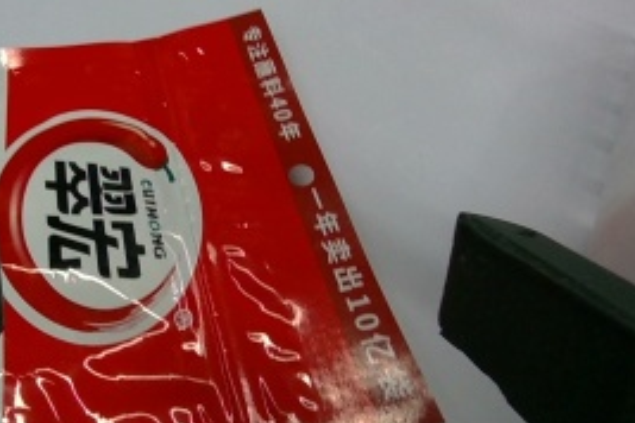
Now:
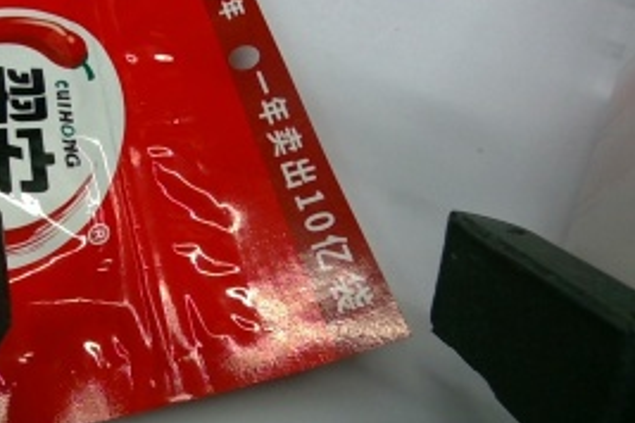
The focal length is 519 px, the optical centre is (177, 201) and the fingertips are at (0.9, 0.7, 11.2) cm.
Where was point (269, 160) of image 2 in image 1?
[324, 266]
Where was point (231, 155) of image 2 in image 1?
[292, 259]
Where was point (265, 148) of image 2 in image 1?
[320, 255]
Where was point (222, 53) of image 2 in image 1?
[282, 169]
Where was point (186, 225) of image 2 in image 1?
[257, 316]
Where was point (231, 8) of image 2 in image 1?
[289, 131]
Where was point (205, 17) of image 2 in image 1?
[267, 137]
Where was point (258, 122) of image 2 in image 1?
[314, 232]
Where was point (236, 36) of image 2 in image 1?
[294, 156]
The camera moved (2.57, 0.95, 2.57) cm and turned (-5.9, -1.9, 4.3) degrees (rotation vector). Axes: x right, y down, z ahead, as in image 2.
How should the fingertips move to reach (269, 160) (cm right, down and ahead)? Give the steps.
Match in image 1: (324, 266)
Lens distortion: small
With the camera's turn undone = (324, 266) rotated by (5.9, 1.9, -4.3) degrees = (344, 201)
Parallax in x = 344 - 269 = 75 px
Pixels from centre = 344 - 177 = 167 px
Depth = (focal length * move right - pixels from centre * move ahead) / parallax = (519 * 2.57 - 167 * 2.57) / 75 = (1333.83 - 429.19) / 75 = 904.64 / 75 = 12.1 cm
Right of the camera = (x - centre x) * depth / focal length = (269 - 177) * 12.1 / 519 = 2.1 cm
Down from the camera = (y - centre y) * depth / focal length = (160 - 201) * 12.1 / 519 = -1.0 cm
Offset = (right, down, depth) - fingertips = (2.1, -1.0, 12.1) - (0.9, 0.7, 11.2) = (1.2, -1.7, 0.9) cm
Between the fingers? maybe
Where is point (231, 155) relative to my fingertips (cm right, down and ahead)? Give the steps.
Match in image 1: (292, 259)
Lens distortion: small
With the camera's turn undone = (292, 259) rotated by (5.9, 1.9, -4.3) degrees = (312, 196)
Parallax in x = 312 - 231 = 81 px
Pixels from centre = 312 - 177 = 135 px
Depth = (focal length * move right - pixels from centre * move ahead) / parallax = (519 * 2.57 - 135 * 2.57) / 81 = (1333.83 - 346.95) / 81 = 986.88 / 81 = 12.2 cm
Right of the camera = (x - centre x) * depth / focal length = (231 - 177) * 12.2 / 519 = 1.3 cm
Down from the camera = (y - centre y) * depth / focal length = (155 - 201) * 12.2 / 519 = -1.1 cm
Offset = (right, down, depth) - fingertips = (1.3, -1.1, 12.2) - (0.9, 0.7, 11.2) = (0.4, -1.8, 1.0) cm
Between the fingers? maybe
